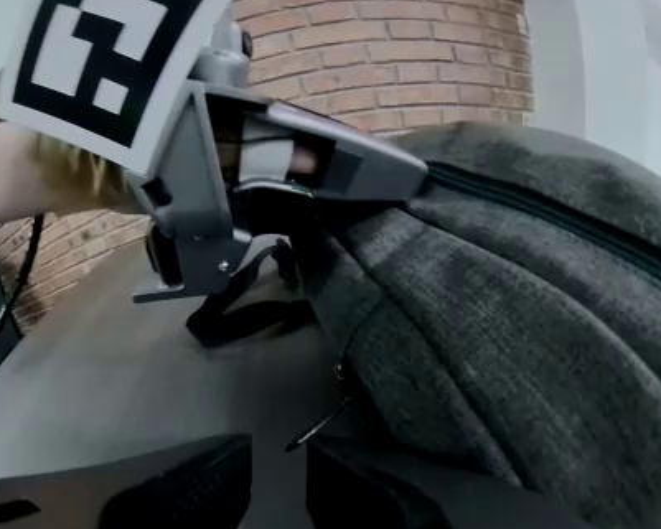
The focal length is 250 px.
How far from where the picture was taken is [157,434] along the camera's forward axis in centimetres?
12.9

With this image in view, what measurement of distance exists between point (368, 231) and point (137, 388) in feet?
0.78

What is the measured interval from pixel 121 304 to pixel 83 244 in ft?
1.96

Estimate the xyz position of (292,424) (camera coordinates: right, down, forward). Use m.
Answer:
(-0.022, 0.102, 0.138)

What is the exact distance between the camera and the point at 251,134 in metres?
0.11

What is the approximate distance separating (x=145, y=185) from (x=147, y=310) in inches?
11.23

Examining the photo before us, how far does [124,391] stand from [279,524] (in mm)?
191

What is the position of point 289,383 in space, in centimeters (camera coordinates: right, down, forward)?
(-2.8, 8.7, 16.8)

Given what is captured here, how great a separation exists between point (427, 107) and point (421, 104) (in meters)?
0.02

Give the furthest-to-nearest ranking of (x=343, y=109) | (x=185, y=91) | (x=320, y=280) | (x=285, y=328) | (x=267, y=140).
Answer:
1. (x=343, y=109)
2. (x=285, y=328)
3. (x=320, y=280)
4. (x=267, y=140)
5. (x=185, y=91)

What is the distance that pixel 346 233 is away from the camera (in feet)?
0.49

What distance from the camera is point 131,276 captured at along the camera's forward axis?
1.355ft

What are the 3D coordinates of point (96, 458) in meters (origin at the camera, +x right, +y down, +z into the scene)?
(-0.179, 0.146, 0.103)

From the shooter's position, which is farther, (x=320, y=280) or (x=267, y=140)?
(x=320, y=280)

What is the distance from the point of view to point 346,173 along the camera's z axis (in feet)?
0.42

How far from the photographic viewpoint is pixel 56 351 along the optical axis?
22.5 centimetres

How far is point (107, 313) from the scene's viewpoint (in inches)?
11.71

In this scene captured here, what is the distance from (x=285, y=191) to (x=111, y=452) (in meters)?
0.23

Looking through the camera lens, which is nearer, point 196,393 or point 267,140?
point 267,140

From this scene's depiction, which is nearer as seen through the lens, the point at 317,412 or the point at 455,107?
the point at 317,412

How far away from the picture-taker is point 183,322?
25.1cm

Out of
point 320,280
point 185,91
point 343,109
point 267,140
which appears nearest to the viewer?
point 185,91

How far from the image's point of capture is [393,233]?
123mm
